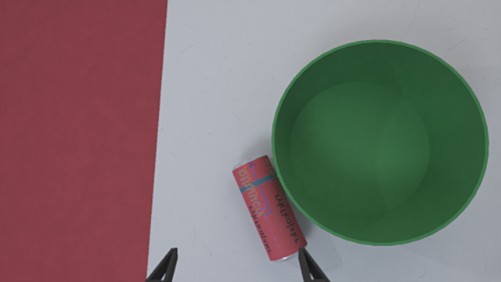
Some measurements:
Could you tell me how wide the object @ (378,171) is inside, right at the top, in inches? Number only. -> 8.2
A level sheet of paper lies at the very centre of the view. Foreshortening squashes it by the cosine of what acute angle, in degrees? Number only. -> 11
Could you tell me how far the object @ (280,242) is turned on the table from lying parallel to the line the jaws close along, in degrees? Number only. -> 65
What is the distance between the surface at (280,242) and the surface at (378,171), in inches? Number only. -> 6.3
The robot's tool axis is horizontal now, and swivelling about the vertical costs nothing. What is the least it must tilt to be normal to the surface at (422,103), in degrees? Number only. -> 12
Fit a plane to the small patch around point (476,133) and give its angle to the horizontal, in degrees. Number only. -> 87
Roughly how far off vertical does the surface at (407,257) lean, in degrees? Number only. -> 90
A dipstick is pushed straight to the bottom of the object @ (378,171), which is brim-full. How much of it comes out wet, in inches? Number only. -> 4.0
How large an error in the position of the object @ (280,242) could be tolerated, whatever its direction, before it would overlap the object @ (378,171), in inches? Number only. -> 0.6
